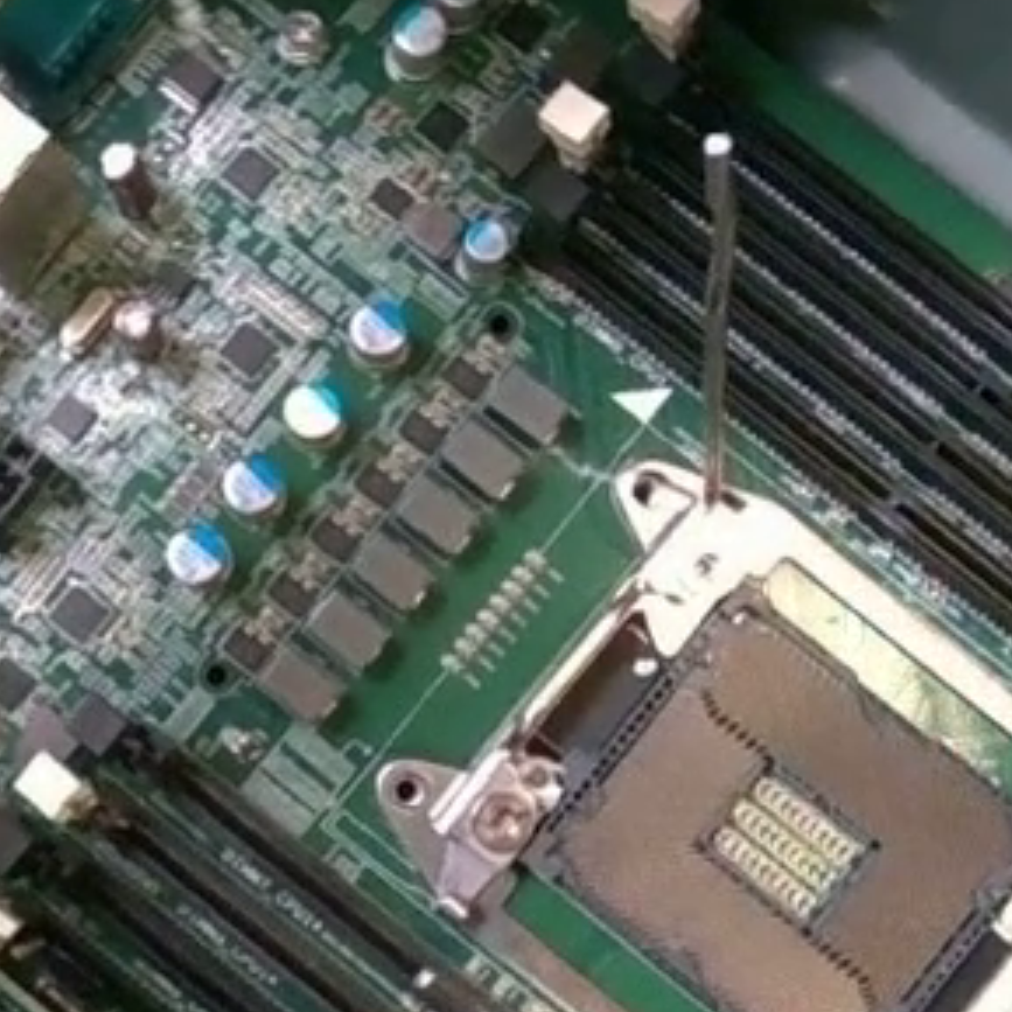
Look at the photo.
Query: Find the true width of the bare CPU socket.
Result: 59 millimeters
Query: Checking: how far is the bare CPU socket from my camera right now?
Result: 199 millimeters
